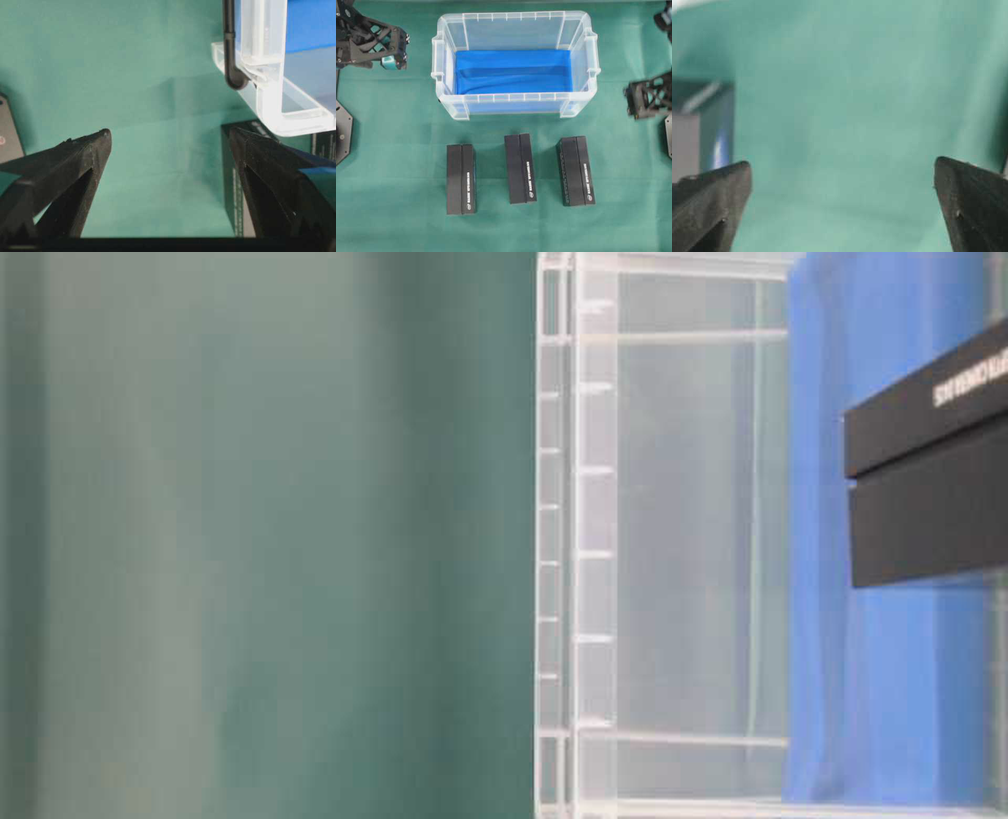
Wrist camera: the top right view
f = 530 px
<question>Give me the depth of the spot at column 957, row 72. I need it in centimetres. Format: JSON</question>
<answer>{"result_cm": 38.7}</answer>
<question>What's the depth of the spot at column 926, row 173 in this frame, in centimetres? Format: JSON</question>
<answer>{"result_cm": 40.8}</answer>
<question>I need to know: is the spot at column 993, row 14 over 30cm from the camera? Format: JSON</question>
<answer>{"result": true}</answer>
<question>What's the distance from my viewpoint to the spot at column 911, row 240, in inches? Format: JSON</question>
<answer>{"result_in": 16.6}</answer>
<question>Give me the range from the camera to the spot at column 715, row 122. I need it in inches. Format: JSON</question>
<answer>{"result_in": 13.6}</answer>
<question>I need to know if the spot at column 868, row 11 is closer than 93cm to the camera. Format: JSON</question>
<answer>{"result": true}</answer>
